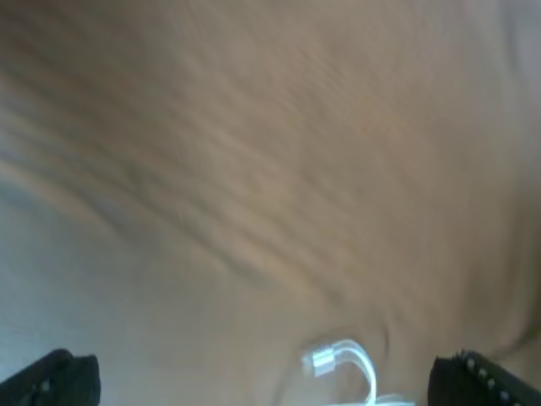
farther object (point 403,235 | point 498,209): point 498,209
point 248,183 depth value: 269 mm
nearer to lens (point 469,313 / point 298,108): point 298,108
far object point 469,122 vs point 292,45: point 469,122
